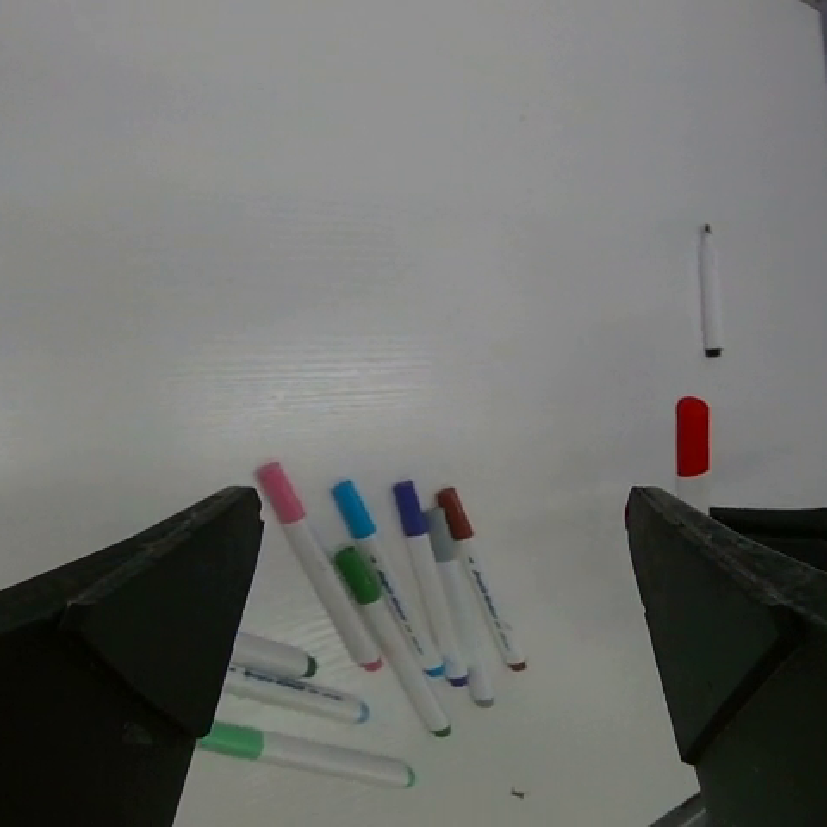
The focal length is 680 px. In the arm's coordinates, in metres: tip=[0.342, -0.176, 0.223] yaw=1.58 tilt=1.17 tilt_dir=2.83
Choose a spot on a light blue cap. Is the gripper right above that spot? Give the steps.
Light blue cap: pixel (354, 512)
Going straight down, the gripper lands at: (197, 519)
Offset right in the image ≈ 0.077 m
Offset up in the image ≈ 0.004 m
Image right, in the arm's axes = (cos(yaw), sin(yaw)) = (cos(1.58), sin(1.58)) = (-0.009, 1.000)
Image up, in the arm's axes = (-sin(yaw), cos(yaw)) = (-1.000, -0.009)
Move = offset right × image right + offset up × image up = 0.077 × (-0.009, 1.000) + 0.004 × (-1.000, -0.009) = (-0.005, 0.077) m
New position = tip + move = (0.342, -0.176) + (-0.005, 0.077) = (0.337, -0.099) m
Distance to move = √((-0.005)² + 0.077²) = 0.077 m
Lined up (within 0.02 m)? 0.077 ≥ 0.02, so no
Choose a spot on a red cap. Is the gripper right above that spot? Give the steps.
Red cap: pixel (457, 521)
Going straight down, the gripper lands at: (197, 519)
Offset right in the image ≈ 0.144 m
Offset up in the image ≈ 0.001 m
Image right, in the arm's axes = (cos(yaw), sin(yaw)) = (cos(1.58), sin(1.58)) = (-0.009, 1.000)
Image up, in the arm's axes = (-sin(yaw), cos(yaw)) = (-1.000, -0.009)
Move = offset right × image right + offset up × image up = 0.144 × (-0.009, 1.000) + 0.001 × (-1.000, -0.009) = (-0.002, 0.144) m
New position = tip + move = (0.342, -0.176) + (-0.002, 0.144) = (0.340, -0.032) m
Distance to move = √((-0.002)² + 0.144²) = 0.144 m
Lined up (within 0.02 m)? 0.144 ≥ 0.02, so no
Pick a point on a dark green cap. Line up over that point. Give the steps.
Dark green cap: pixel (357, 576)
Going straight down, the gripper lands at: (197, 519)
Offset right in the image ≈ 0.081 m
Offset up in the image ≈ -0.029 m
Image right, in the arm's axes = (cos(yaw), sin(yaw)) = (cos(1.58), sin(1.58)) = (-0.009, 1.000)
Image up, in the arm's axes = (-sin(yaw), cos(yaw)) = (-1.000, -0.009)
Move = offset right × image right + offset up × image up = 0.081 × (-0.009, 1.000) + (-0.029) × (-1.000, -0.009) = (0.028, 0.081) m
New position = tip + move = (0.342, -0.176) + (0.028, 0.081) = (0.370, -0.095) m
Distance to move = √(0.028² + 0.081²) = 0.086 m
Already lined up (within 0.02 m)? 0.086 ≥ 0.02, so no
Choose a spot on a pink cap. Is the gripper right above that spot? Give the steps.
Pink cap: pixel (274, 481)
Going straight down, the gripper lands at: (197, 519)
Offset right in the image ≈ 0.034 m
Offset up in the image ≈ 0.019 m
Image right, in the arm's axes = (cos(yaw), sin(yaw)) = (cos(1.58), sin(1.58)) = (-0.009, 1.000)
Image up, in the arm's axes = (-sin(yaw), cos(yaw)) = (-1.000, -0.009)
Move = offset right × image right + offset up × image up = 0.034 × (-0.009, 1.000) + 0.019 × (-1.000, -0.009) = (-0.019, 0.034) m
New position = tip + move = (0.342, -0.176) + (-0.019, 0.034) = (0.323, -0.142) m
Distance to move = √((-0.019)² + 0.034²) = 0.039 m
Lined up (within 0.02 m)? 0.039 ≥ 0.02, so no
